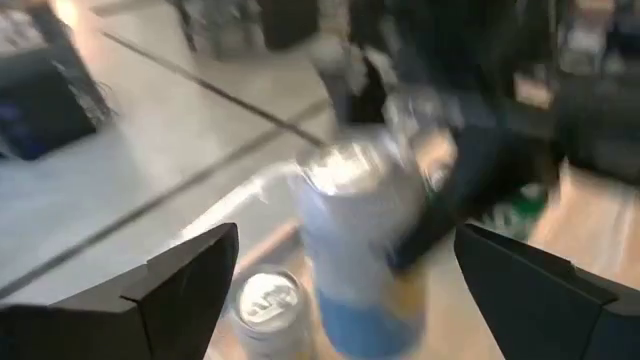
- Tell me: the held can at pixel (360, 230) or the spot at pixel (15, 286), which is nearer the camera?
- the held can at pixel (360, 230)
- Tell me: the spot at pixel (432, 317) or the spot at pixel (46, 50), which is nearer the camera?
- the spot at pixel (432, 317)
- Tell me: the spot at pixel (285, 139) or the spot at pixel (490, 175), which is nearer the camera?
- the spot at pixel (490, 175)
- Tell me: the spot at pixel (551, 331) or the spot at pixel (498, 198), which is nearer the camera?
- the spot at pixel (551, 331)
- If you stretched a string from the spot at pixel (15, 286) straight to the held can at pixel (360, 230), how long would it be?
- 1.885 m
